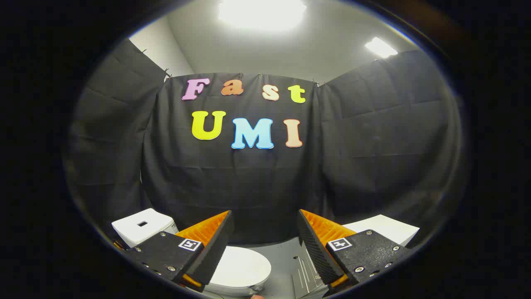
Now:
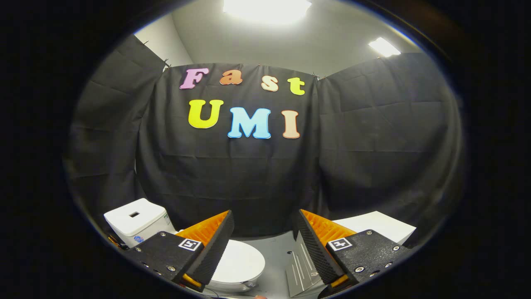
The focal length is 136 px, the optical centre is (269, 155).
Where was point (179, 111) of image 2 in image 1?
[182, 122]
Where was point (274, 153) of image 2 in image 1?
[278, 162]
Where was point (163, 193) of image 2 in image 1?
[169, 203]
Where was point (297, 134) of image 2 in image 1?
[299, 143]
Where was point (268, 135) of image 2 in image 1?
[271, 145]
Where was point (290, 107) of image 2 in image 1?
[291, 116]
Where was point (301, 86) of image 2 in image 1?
[301, 94]
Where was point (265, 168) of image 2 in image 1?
[270, 177]
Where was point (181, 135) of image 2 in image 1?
[185, 146]
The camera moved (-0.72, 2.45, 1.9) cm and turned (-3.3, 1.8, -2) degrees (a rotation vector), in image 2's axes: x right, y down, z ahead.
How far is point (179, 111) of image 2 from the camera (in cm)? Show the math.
Match in image 1: (182, 122)
Lens distortion: too large to triangulate
Depth by eye ≈ 100.9 cm
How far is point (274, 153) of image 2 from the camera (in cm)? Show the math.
Match in image 1: (278, 162)
Lens distortion: small
Corrected for the turn = (278, 162) rotated by (3.3, -1.8, 2) degrees = (274, 154)
Disparity in y = 154 − 153 = 1 px, too small to triangulate
Depth by eye ≈ 118.9 cm
